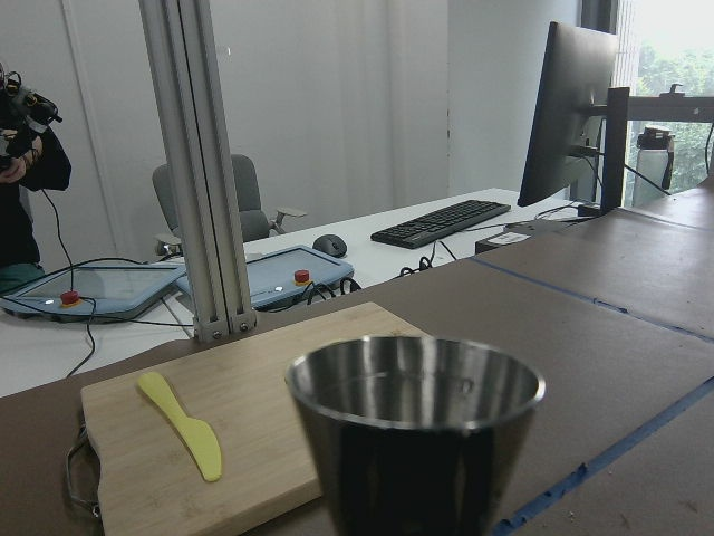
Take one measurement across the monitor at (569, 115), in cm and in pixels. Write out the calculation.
Physical size ≈ 31.3 cm
Endpoints: (556, 193), (585, 29)
Size in pixels = √((585 - 556)² + (193 - 29)²) = 167 px
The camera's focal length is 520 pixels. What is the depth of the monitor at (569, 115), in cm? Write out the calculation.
Distance = focal length · physical size / size in pixels = 520 · 31.3 / 167 = 97.5 cm
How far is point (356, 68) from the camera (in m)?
2.692
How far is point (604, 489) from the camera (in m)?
0.357
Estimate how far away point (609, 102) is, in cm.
106.1
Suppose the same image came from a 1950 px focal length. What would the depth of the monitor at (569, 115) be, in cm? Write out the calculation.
Distance = focal length · physical size / size in pixels = 1950 · 31.3 / 167 = 365.5 cm
